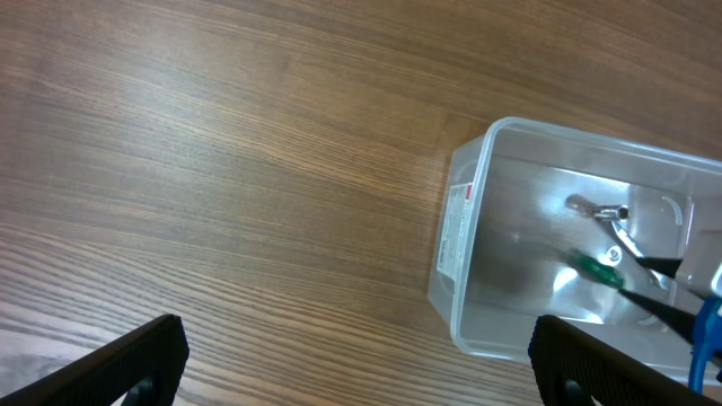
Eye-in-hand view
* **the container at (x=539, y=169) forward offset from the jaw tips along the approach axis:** 29.1 cm
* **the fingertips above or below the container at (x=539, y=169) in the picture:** below
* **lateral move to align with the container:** right: 18.7 cm
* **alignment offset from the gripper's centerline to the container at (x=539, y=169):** right: 18.7 cm and down: 6.4 cm
